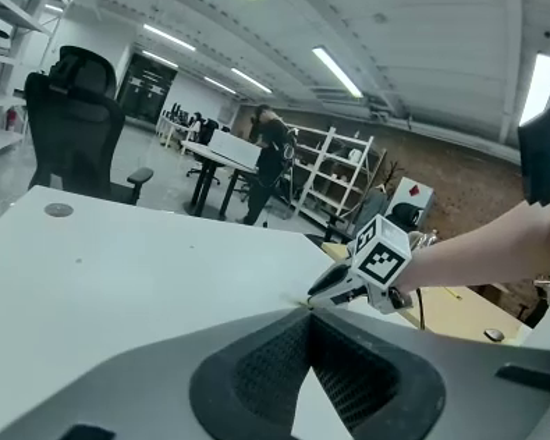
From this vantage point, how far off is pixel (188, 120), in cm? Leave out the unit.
505.2
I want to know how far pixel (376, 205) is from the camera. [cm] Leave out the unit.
316.4
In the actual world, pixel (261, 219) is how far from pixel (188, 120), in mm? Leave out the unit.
3778
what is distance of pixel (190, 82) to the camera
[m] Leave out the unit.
4.836
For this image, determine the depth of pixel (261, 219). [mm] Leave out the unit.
3172
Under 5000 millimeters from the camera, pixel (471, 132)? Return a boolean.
true
